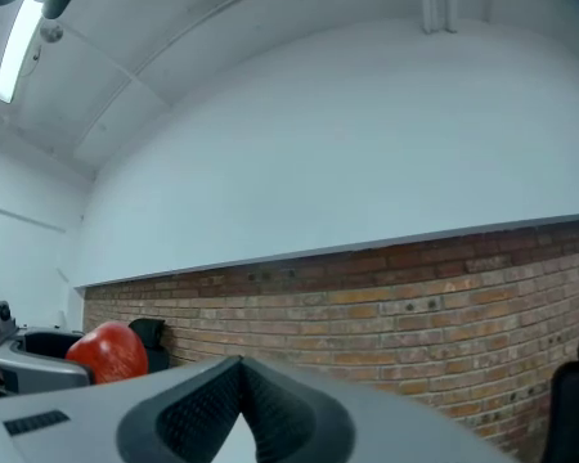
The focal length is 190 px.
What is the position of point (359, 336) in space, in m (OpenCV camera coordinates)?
(0.265, 0.365, 0.631)

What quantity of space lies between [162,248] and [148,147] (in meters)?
1.06

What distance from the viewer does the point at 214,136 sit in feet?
3.46

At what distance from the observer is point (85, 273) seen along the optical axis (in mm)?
1118

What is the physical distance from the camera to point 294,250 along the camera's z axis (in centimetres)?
67.7

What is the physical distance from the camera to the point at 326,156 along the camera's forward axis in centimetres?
78.5

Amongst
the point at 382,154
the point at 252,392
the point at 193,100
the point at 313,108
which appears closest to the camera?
the point at 252,392

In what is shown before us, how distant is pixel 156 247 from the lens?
89.3 cm

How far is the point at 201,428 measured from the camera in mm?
51

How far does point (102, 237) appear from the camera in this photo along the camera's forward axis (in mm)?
1164

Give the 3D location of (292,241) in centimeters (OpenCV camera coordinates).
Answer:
(1.2, 3.3, 68.9)

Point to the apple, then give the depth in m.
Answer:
[107,351], 0.098 m

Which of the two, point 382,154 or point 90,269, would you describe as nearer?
point 382,154

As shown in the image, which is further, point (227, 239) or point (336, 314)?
point (227, 239)

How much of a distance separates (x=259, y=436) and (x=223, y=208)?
0.84 metres

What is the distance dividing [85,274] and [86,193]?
1.21m

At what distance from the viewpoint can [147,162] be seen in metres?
1.24

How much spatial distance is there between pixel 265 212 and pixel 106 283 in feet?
4.59
